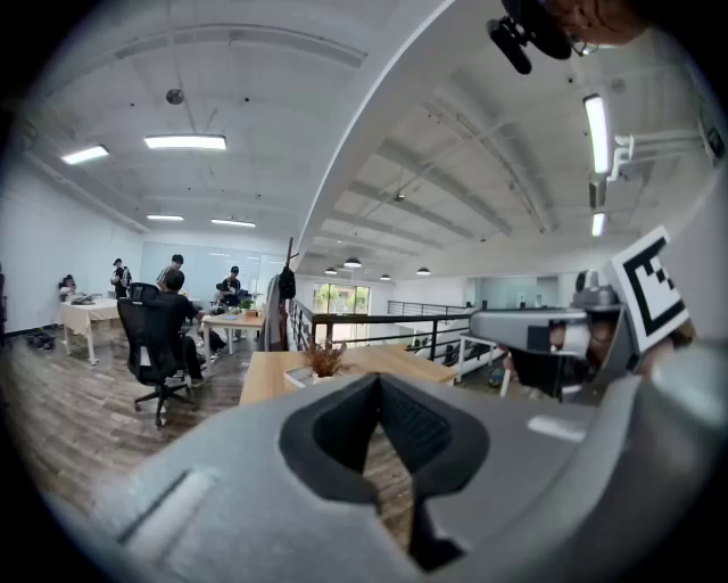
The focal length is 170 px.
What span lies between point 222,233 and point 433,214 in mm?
6061

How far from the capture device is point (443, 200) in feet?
11.829

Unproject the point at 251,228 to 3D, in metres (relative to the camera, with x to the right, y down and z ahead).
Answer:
(-3.437, -1.777, 4.243)

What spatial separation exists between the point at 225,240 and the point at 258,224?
1.109 metres

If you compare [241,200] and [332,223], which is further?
[332,223]

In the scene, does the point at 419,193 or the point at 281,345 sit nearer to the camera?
the point at 281,345

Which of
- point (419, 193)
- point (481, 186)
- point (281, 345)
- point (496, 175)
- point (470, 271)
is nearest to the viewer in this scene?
point (281, 345)

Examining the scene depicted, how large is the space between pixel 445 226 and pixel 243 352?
5.749 meters

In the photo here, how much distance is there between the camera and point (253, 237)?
170.45 inches

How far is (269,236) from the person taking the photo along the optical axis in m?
4.512

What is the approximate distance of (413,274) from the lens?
6.737 m

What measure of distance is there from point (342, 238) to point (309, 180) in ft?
8.425

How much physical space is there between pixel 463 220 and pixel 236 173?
5.751 meters

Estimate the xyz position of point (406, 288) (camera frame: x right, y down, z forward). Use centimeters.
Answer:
(144.8, -3.1, 674.3)

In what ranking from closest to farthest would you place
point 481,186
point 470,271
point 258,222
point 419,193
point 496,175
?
point 496,175
point 481,186
point 419,193
point 258,222
point 470,271

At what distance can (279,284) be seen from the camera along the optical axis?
1.341 metres

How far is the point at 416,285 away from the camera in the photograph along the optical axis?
6603 mm

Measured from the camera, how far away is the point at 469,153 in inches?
79.67

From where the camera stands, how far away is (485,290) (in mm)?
5437

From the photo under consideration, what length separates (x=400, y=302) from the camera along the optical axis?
21.694 ft

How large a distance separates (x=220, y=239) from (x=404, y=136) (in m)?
5.292

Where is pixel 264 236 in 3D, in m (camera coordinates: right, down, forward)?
(-3.113, -1.565, 4.453)
